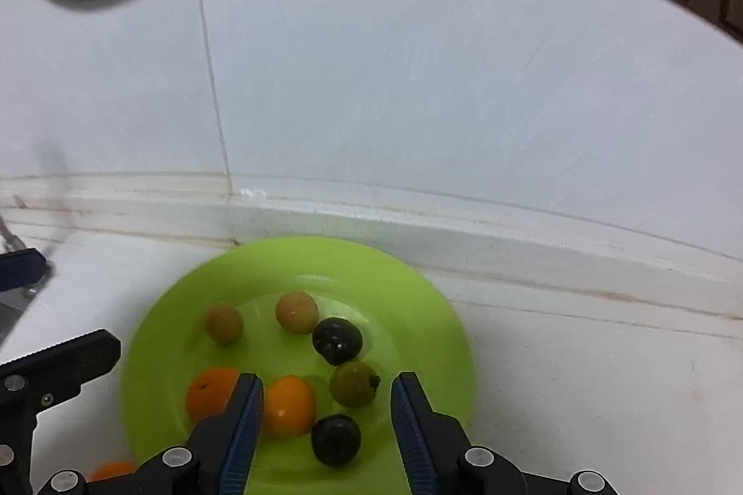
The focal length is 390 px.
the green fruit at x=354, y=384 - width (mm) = 27
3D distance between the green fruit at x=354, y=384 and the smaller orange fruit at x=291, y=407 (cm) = 3.7
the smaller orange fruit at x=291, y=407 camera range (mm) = 195
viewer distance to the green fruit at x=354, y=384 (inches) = 8.2
